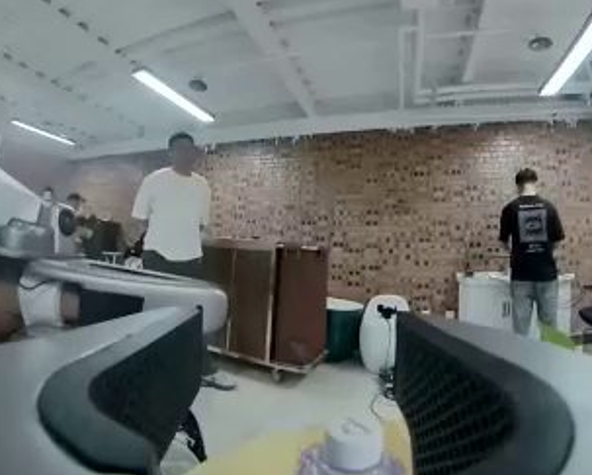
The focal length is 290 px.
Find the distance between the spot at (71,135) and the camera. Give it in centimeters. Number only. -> 473.3
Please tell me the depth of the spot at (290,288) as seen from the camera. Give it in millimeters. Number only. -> 2213
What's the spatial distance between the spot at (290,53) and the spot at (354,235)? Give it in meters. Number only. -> 1.996
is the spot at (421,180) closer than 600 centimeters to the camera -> Yes.
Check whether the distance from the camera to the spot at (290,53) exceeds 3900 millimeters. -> No.
